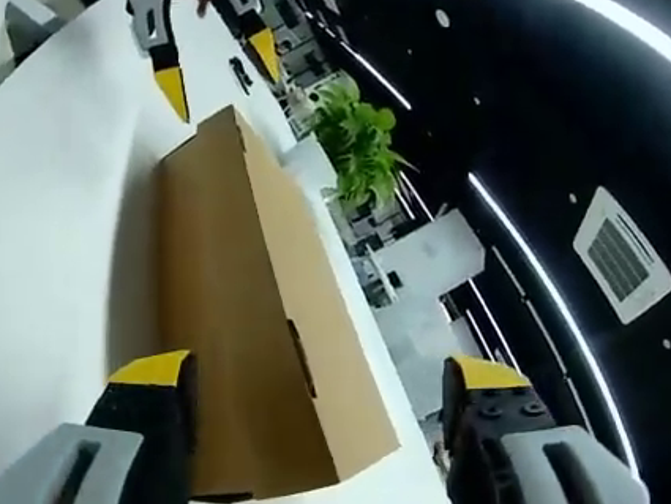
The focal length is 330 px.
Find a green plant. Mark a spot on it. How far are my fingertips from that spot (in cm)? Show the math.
Where the fingertips would meet: at (335, 346), depth ≈ 12.8 cm
Green plant: at (351, 128), depth ≈ 81.4 cm
Ahead = object depth - fingertip depth = 81.4 - 12.8 = 68.6 cm
Right of the fingertips ≈ 9.9 cm
Down from the fingertips ≈ -26.3 cm
Straight-line distance = √(ahead² + right² + down²) = √(68.6² + 9.9² + (-26.3)²) = 74.1 cm
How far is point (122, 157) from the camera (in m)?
0.247
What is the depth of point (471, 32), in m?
2.581
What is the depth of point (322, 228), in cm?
108.3
